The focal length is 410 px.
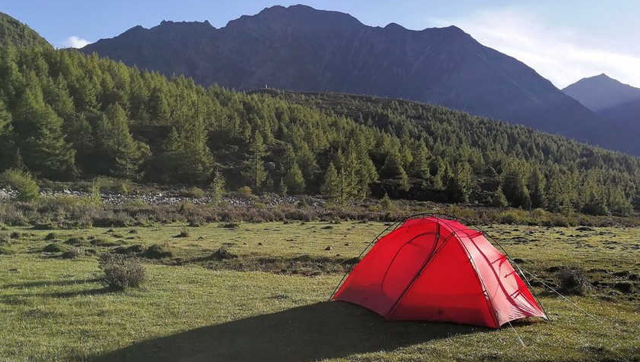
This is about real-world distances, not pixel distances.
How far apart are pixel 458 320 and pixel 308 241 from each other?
21.0 m

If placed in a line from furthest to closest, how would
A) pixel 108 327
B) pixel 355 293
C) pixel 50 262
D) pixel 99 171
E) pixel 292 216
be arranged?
pixel 99 171
pixel 292 216
pixel 50 262
pixel 355 293
pixel 108 327

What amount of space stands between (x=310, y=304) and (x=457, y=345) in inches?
199

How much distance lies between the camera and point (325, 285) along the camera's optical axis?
1691 centimetres

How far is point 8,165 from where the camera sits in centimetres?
6942

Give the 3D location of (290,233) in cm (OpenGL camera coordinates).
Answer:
(-262, -478, -3709)

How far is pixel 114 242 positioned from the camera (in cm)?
2619

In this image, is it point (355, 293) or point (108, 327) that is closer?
point (108, 327)

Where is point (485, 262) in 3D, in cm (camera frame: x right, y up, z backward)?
(482, -235, -1178)

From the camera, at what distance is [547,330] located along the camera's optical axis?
35.5ft

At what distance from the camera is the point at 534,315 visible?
38.2 feet

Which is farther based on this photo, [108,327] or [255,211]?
[255,211]

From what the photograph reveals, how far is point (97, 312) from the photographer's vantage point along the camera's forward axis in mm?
11923

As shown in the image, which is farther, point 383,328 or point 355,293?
point 355,293

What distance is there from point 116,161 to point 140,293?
7309 cm

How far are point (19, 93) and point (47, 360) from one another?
91366mm

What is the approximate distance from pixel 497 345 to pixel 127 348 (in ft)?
28.0

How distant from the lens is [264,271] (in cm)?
2066

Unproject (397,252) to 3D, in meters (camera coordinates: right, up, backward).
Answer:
(2.40, -2.20, -12.48)

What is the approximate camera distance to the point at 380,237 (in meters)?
14.0

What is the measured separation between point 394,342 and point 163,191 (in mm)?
68902

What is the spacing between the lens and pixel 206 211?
162 feet

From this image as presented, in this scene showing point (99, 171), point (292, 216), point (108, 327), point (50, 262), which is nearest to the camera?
point (108, 327)
